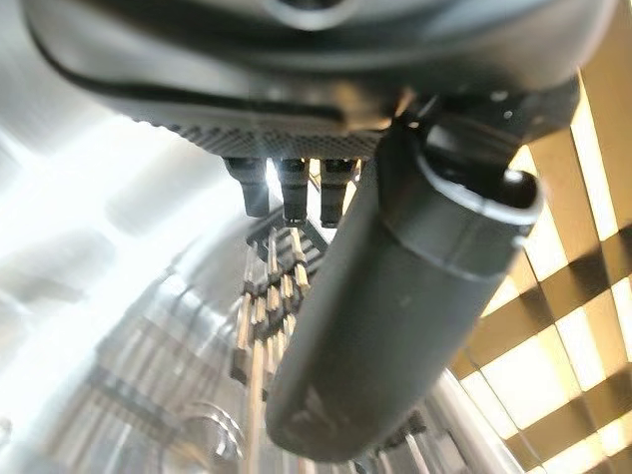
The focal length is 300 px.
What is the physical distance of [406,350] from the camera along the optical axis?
6.3cm

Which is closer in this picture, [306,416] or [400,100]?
[400,100]

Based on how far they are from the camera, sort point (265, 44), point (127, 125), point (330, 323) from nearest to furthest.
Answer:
point (265, 44)
point (330, 323)
point (127, 125)

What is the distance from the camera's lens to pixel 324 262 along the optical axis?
7.1cm

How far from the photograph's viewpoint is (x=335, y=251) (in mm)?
67

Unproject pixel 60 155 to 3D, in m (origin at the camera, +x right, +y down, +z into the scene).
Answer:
(-0.284, -0.090, 0.350)

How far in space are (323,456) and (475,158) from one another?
83 mm

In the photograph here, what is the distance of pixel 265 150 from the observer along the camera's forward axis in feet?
0.263

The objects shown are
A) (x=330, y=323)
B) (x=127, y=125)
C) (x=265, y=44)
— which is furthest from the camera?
(x=127, y=125)

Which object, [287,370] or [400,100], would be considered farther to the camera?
[287,370]

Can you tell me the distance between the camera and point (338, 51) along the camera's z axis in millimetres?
44

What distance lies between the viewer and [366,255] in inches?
2.33

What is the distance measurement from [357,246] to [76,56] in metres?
0.055

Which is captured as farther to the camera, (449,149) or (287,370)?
(287,370)

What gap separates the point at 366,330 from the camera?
0.206 feet

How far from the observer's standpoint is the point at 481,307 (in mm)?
62

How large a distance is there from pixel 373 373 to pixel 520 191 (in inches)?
1.90

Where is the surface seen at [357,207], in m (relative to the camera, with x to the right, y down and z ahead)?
(0.009, -0.006, 0.062)

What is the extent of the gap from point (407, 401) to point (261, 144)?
0.071m

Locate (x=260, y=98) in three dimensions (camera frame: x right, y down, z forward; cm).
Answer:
(-1.0, -2.4, 5.3)

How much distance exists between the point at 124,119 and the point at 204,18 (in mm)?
364

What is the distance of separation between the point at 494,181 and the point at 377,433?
0.066 m

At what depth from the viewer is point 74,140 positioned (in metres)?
0.345
